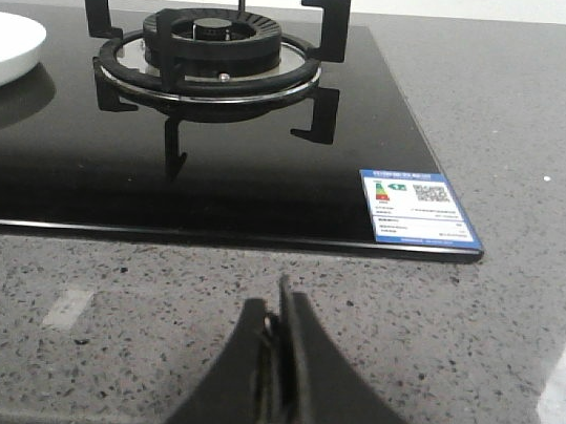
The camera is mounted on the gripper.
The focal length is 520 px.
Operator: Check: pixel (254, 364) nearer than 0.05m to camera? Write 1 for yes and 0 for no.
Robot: 0
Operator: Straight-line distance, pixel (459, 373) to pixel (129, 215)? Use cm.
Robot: 15.1
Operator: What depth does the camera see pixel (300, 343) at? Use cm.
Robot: 8.8
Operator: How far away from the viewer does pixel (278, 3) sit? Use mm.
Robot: 666
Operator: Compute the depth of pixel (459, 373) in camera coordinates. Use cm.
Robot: 18.2
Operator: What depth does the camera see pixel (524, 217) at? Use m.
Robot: 0.270
